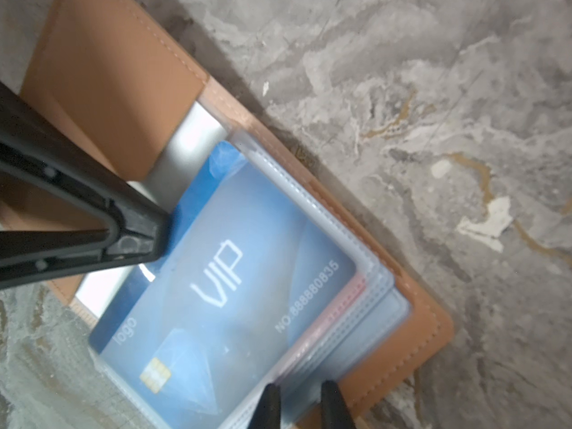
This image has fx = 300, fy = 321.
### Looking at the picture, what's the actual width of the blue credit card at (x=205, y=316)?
4.7 centimetres

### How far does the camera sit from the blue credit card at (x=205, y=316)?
9.6 centimetres

